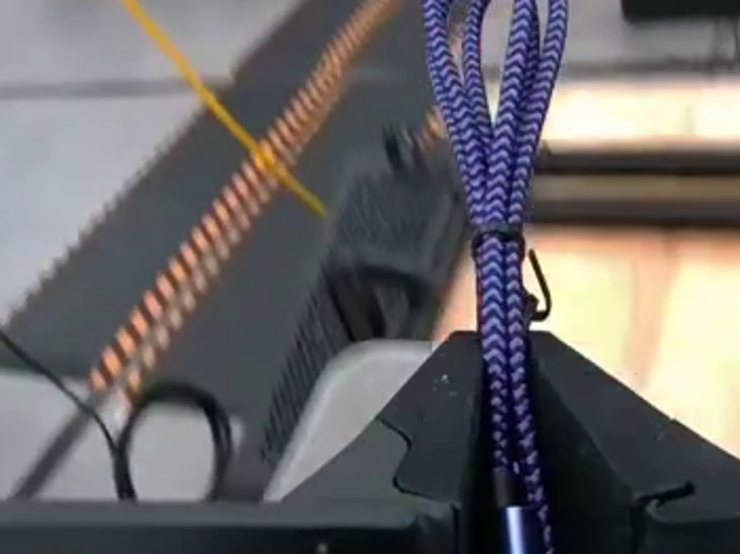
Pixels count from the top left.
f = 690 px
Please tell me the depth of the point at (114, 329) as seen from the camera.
Around 1.87 m.
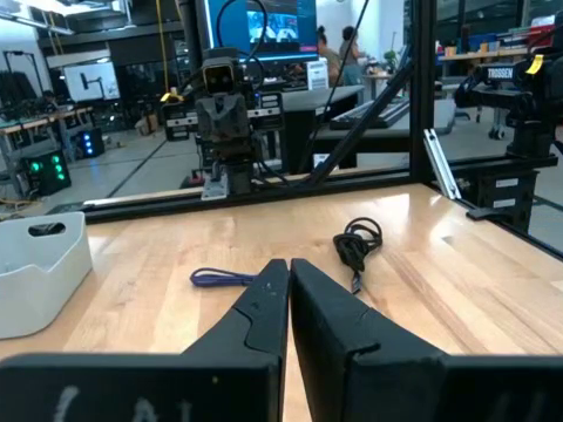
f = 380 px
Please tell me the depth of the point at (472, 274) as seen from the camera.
Around 0.45 m.
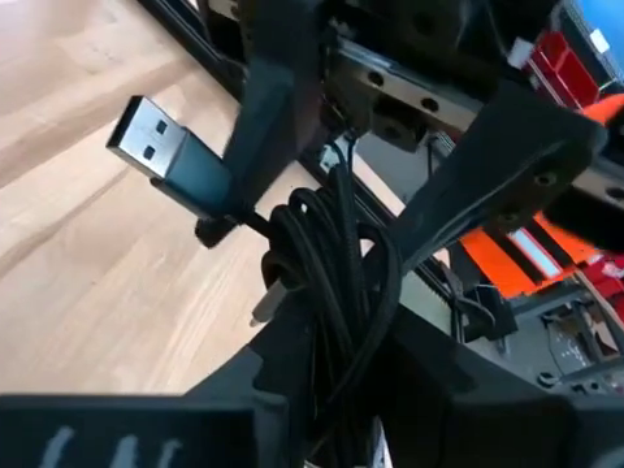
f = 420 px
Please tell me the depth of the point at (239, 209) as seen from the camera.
Around 0.12 m.
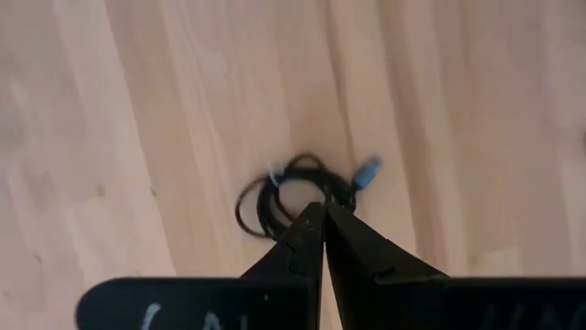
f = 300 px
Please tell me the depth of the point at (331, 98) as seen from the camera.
Around 0.28 m.
